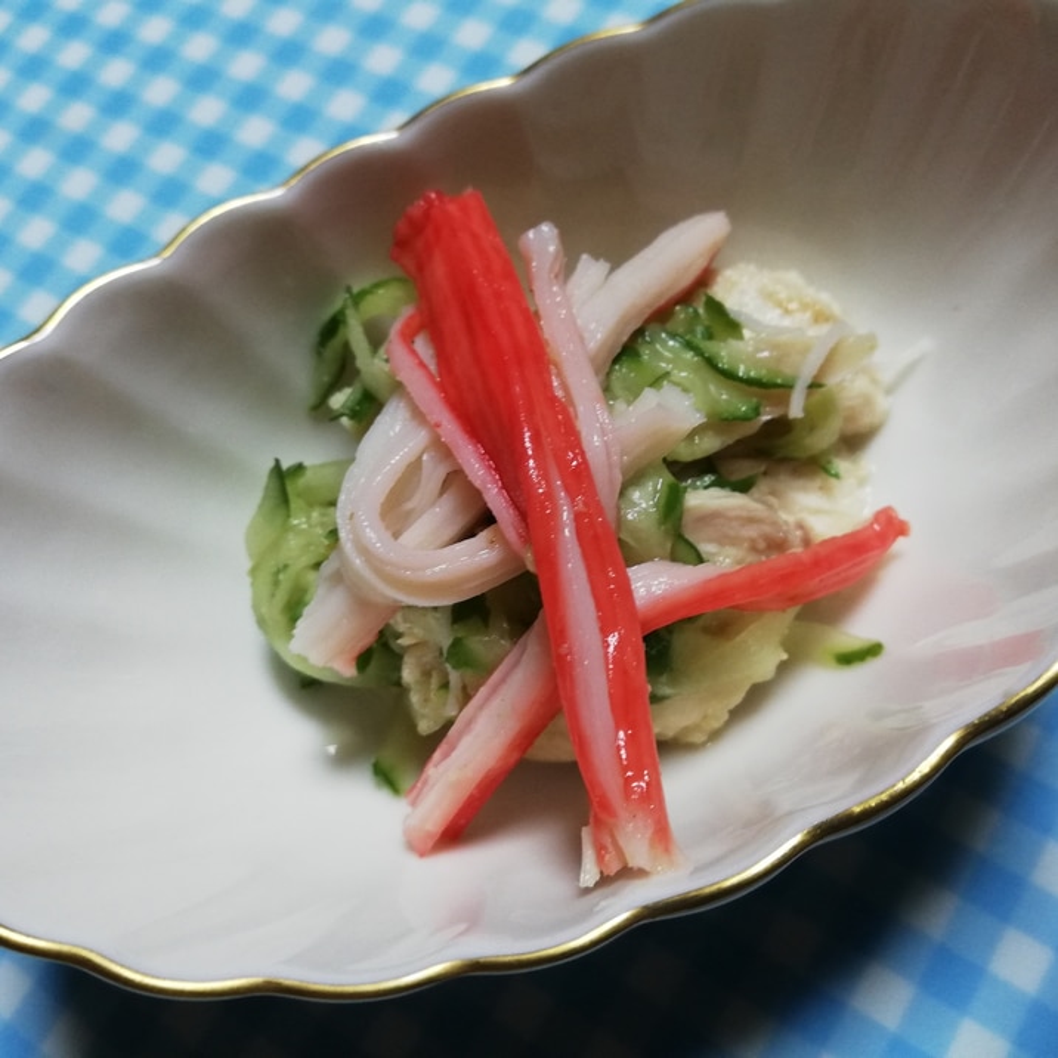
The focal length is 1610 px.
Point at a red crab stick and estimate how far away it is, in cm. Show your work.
Position in the image: (553, 516)
Endpoints: (441, 197), (659, 865)
Span in the image = sqrt((659 - 441)**2 + (865 - 197)**2) = 703 px
True span ~ 7.2 cm
Distance = focal length * true span / span in the image = 1610 * 7.2 / 703 = 16.5 cm
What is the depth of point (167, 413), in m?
0.19
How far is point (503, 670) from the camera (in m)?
0.17
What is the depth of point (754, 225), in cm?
20.5
